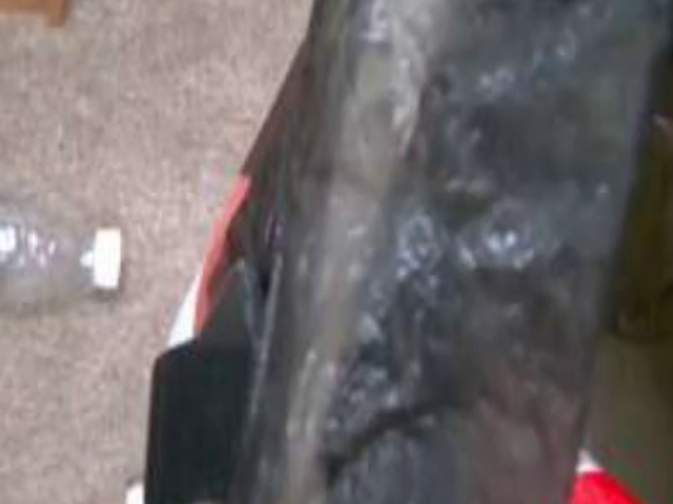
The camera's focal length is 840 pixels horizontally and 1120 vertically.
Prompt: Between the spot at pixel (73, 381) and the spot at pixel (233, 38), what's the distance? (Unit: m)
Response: 0.322m

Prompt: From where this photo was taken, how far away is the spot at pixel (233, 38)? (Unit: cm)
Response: 77.7cm

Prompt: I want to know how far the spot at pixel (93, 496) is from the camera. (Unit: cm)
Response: 51.2cm

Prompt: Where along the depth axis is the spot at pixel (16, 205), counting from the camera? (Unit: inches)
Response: 21.8in

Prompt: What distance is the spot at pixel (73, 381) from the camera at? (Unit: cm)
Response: 55.1cm

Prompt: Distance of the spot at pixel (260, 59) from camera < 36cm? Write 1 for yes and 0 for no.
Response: 0

